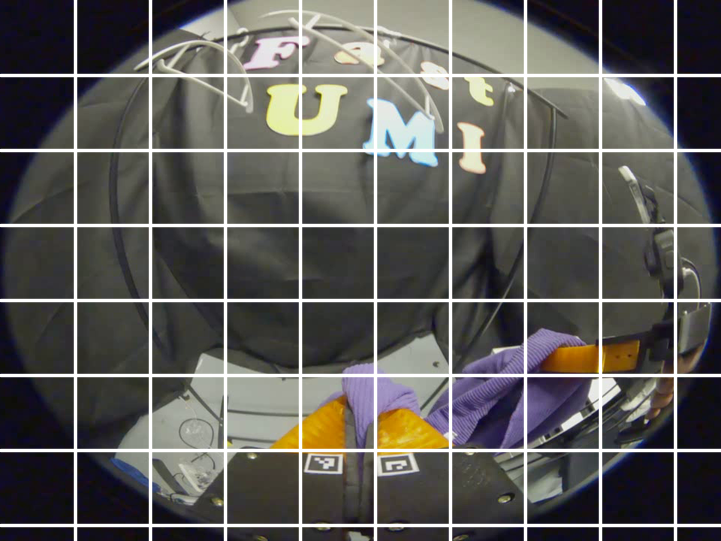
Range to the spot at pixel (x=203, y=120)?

59.7 centimetres.

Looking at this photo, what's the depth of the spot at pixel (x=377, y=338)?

117.4 centimetres.

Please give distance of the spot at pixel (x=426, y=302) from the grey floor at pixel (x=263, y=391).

93.2 centimetres.

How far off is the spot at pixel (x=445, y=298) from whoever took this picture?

118.0 centimetres.

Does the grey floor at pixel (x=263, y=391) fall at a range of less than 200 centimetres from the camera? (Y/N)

Y.

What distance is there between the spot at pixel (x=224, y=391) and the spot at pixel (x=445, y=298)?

122.8 centimetres.

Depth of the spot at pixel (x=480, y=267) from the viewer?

114.7 centimetres.

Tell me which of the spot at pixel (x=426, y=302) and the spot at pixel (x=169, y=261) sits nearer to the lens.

The spot at pixel (x=169, y=261).

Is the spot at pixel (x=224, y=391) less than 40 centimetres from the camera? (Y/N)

N.

